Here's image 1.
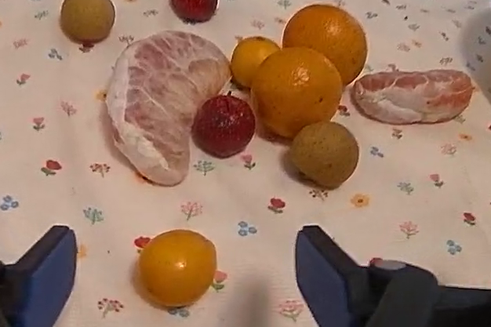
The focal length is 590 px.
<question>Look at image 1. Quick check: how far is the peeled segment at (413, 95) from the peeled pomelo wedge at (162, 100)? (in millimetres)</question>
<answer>120 millimeters.</answer>
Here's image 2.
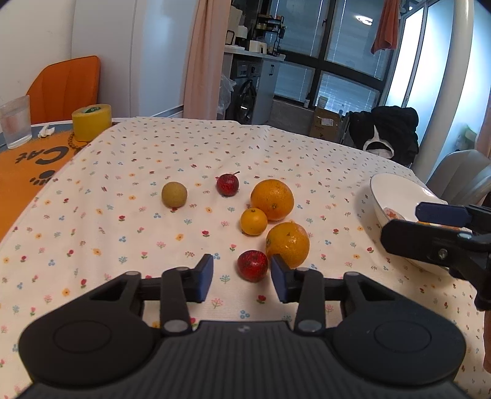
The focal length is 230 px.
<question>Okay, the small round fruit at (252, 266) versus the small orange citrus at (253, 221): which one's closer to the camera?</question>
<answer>The small round fruit.</answer>
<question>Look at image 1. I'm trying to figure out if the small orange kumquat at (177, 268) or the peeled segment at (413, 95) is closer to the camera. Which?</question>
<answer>The small orange kumquat.</answer>
